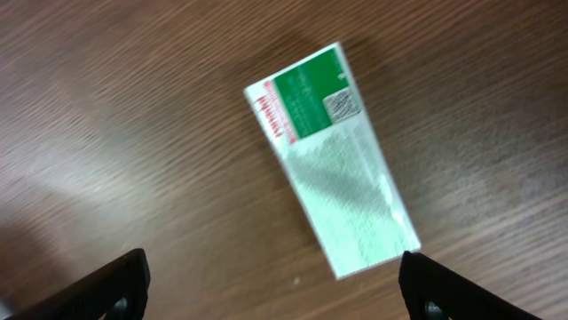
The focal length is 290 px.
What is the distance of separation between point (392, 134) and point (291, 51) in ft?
0.26

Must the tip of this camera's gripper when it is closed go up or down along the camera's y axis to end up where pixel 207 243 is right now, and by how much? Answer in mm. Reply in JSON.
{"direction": "down", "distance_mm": 22}

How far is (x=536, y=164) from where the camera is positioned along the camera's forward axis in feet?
0.56

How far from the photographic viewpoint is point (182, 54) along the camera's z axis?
16.8cm

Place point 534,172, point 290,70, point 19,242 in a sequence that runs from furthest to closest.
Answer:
point 19,242 → point 534,172 → point 290,70

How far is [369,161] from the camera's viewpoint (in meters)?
0.15

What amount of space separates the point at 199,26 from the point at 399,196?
0.16 meters

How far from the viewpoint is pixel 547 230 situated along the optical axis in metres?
0.18

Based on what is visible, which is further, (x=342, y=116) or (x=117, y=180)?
(x=117, y=180)

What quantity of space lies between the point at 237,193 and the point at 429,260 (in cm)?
12.6

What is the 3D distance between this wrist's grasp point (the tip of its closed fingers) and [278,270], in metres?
0.11

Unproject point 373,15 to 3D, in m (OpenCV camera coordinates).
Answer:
(0.051, -0.080, 0.159)

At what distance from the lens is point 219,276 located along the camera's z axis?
0.20 meters

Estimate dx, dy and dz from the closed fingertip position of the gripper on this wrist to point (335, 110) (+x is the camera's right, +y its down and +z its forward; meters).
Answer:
(0.027, -0.059, 0.050)

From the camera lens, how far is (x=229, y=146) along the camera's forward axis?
179mm

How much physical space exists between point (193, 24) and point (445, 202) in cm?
18.7

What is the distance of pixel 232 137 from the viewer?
17.8cm

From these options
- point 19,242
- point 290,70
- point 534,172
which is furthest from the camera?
point 19,242

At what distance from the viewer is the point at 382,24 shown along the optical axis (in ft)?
0.53

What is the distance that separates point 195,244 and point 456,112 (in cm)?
18.5

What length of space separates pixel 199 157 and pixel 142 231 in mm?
67

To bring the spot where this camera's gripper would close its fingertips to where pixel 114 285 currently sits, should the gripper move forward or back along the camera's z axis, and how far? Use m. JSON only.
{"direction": "back", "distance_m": 0.021}

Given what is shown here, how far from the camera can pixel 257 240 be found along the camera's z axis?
0.630 ft

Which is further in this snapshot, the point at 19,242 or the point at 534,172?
the point at 19,242

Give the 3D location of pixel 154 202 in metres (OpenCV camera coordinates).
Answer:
(-0.084, 0.029, 0.190)

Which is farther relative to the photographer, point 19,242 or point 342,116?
point 19,242

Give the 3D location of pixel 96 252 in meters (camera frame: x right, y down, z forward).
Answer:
(-0.130, 0.065, 0.200)
